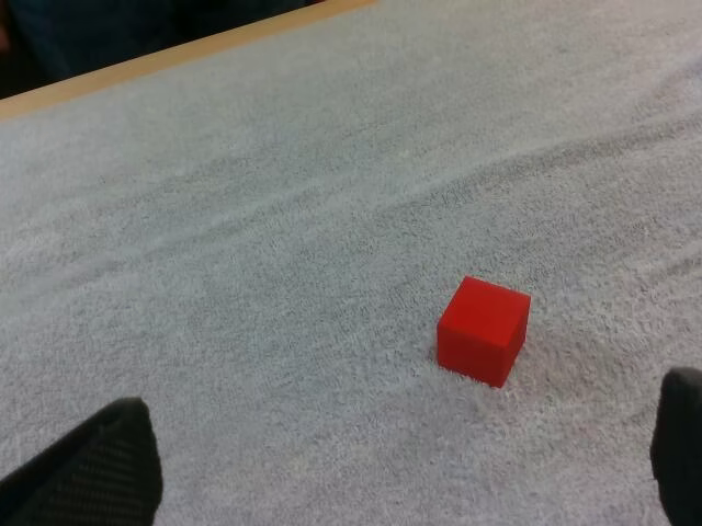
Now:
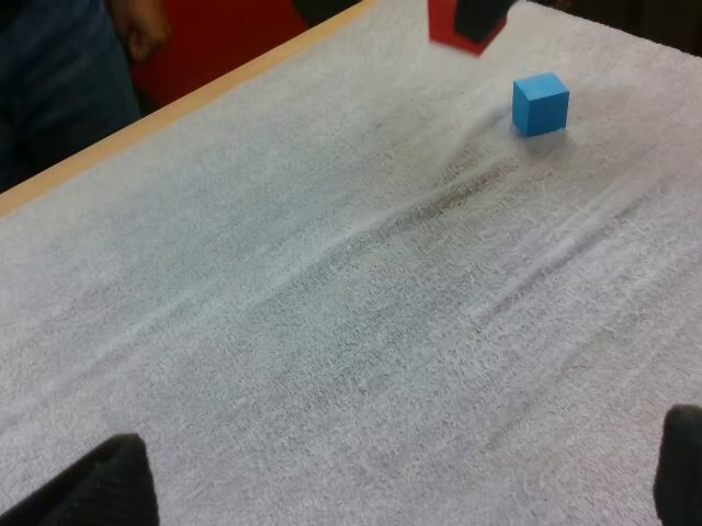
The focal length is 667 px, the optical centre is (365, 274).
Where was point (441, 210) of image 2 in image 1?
[621, 150]
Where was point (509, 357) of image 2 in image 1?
[677, 324]
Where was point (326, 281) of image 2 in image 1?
[469, 197]
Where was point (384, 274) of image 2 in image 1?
[538, 203]
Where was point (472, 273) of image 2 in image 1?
[646, 223]
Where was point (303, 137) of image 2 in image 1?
[473, 49]
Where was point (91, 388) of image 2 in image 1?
[197, 249]
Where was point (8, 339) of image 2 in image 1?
[126, 185]
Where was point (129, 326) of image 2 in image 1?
[249, 198]
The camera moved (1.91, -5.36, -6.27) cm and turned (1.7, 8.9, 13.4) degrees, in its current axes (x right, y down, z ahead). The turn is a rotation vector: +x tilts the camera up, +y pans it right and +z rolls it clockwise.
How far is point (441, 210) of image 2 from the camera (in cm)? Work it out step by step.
Match in image 1: (621, 150)
Lens distortion: small
Corrected for the turn = (621, 150) rotated by (-1.7, -8.9, -13.4) degrees = (477, 133)
Parallax in y = 133 - 210 = -77 px
Pixels from centre = 133 - 274 = -141 px
Depth = (focal length · move down - pixels from centre · move ahead) / parallax = (667 · (-5.36) - (-141) · (-6.27)) / (-77) = (-3575.12 - 884.07) / (-77) = -4459.19 / (-77) = 57.9 cm
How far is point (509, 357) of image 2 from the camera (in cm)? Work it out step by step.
Match in image 1: (677, 324)
Lens distortion: small
Corrected for the turn = (677, 324) rotated by (-1.7, -8.9, -13.4) degrees = (565, 282)
Parallax in y = 282 - 357 = -75 px
Pixels from centre = 282 - 274 = 8 px
Depth = (focal length · move down - pixels from centre · move ahead) / parallax = (667 · (-5.36) - 8 · (-6.27)) / (-75) = (-3575.12 - (-50.16)) / (-75) = -3524.96 / (-75) = 47.0 cm
